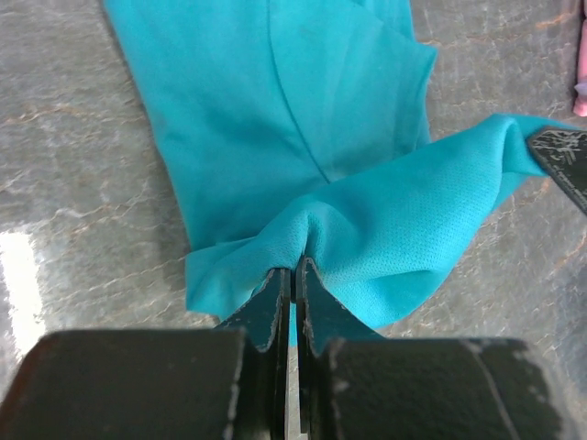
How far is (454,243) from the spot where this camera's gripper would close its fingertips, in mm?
72

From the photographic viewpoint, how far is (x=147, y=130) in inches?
8.10

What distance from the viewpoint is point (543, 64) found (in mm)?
380

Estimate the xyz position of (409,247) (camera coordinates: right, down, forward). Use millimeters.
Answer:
(47, 11, 154)

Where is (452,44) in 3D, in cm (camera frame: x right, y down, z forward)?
(13.6, -15.7, 31.5)

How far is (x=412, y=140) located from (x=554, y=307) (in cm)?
30.8

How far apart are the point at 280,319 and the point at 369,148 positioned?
20.9 centimetres

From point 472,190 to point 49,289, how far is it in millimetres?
219

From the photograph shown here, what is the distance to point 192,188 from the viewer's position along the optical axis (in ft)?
0.71

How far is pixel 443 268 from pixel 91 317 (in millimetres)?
188

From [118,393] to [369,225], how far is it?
13.8cm

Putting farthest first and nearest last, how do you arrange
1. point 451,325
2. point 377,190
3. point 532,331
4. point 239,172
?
point 532,331, point 451,325, point 239,172, point 377,190

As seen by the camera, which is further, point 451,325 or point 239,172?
point 451,325

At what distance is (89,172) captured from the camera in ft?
0.64

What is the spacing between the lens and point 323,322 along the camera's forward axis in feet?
0.27

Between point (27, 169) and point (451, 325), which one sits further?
point (451, 325)

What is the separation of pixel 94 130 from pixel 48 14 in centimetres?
5.9

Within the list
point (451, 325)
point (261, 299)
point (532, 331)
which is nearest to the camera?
point (261, 299)

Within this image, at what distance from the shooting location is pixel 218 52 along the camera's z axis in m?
0.22

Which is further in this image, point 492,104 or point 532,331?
point 532,331

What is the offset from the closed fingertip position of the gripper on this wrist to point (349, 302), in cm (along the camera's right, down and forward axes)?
(2.4, 1.8, 1.0)

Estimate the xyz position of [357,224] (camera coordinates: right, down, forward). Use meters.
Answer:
(0.027, 0.001, 0.163)

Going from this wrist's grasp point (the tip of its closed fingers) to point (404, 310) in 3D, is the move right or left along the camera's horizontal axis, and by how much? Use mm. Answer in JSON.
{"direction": "right", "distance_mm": 54}

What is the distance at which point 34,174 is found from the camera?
0.18 m

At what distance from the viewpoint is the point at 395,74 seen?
275mm

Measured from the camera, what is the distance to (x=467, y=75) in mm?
326

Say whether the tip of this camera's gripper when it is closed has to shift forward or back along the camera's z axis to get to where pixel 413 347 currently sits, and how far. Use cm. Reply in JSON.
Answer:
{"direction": "back", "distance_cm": 11.7}
